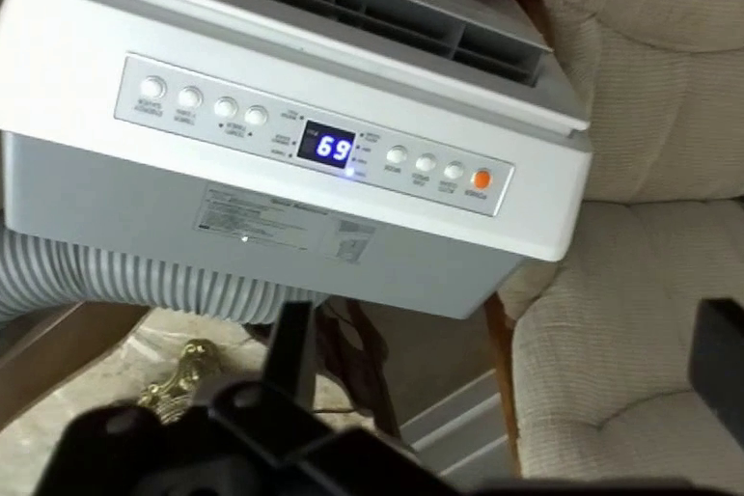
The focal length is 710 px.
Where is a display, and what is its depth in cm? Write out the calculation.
Pixel: (324, 149)
Opposite edges: (302, 138), (350, 152)
Apparent size = sqrt((350 - 302)**2 + (152 - 138)**2) = 50 px
Physical size ~ 3.9 cm
Depth = focal length * physical size / apparent size = 710 * 3.9 / 50 = 55.4 cm
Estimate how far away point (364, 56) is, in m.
0.54
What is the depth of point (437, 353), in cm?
180.9
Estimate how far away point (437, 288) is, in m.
0.68
